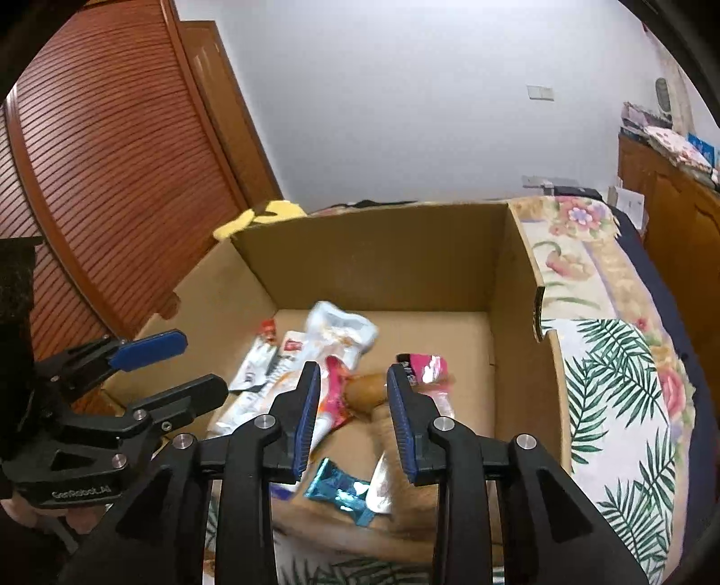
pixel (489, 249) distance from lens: 223 mm
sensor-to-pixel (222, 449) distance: 70 mm
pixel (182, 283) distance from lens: 246 mm
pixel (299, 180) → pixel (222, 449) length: 2152 mm
